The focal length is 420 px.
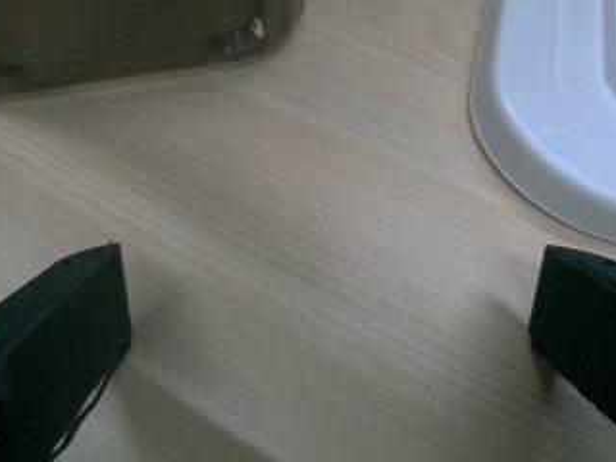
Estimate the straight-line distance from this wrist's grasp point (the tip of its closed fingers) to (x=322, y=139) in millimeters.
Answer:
35

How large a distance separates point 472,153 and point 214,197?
0.074m

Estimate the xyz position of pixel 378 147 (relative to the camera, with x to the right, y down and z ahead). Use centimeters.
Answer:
(2.0, -2.4, 12.2)

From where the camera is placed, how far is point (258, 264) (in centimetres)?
10.4

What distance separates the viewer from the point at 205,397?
0.090 m

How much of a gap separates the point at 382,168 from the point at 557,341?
0.198 ft

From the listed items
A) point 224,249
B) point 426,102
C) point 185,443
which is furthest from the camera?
point 426,102

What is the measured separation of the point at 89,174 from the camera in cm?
11.5

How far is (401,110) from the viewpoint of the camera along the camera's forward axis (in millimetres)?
128

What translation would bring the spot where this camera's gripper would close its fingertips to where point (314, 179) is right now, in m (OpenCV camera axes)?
(-0.003, -0.021, 0.003)

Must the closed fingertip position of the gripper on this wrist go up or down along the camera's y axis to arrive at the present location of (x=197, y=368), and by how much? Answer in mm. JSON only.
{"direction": "down", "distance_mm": 24}

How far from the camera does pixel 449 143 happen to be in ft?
0.405

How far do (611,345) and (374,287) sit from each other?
47 millimetres

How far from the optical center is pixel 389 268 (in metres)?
0.105

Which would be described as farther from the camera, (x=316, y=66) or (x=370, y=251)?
(x=316, y=66)

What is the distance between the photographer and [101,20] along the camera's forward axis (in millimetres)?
104

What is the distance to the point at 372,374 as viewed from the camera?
93 millimetres

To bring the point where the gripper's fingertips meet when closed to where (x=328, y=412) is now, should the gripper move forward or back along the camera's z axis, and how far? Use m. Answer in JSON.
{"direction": "back", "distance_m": 0.023}

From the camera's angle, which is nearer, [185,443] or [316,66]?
[185,443]

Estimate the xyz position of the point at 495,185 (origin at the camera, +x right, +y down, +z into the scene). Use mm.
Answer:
(52, -12, 117)

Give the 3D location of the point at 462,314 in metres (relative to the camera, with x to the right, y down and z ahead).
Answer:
(0.037, 0.020, 0.100)

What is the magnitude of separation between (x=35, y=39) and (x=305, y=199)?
81 mm

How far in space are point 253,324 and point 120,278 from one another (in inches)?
1.31

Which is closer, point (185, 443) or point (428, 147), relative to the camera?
point (185, 443)

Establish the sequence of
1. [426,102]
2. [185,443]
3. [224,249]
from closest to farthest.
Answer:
[185,443] < [224,249] < [426,102]

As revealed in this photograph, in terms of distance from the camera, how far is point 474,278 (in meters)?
0.105
